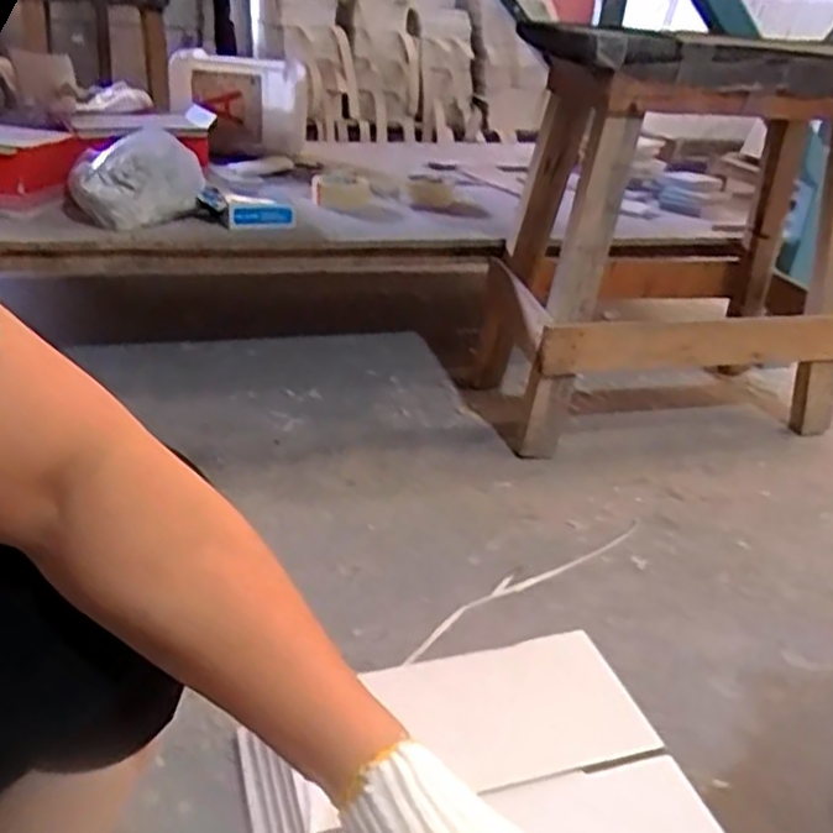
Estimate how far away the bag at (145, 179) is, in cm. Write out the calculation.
Opposite edges: (67, 179), (205, 179)
Physical size ≈ 23.4 cm
Size in the image = 205 − 67 = 138 px
Focal length ≈ 820 px
Distance from the camera = focal length × physical size ÷ size in the image = 820 × 23.4 ÷ 138 = 139.0 cm
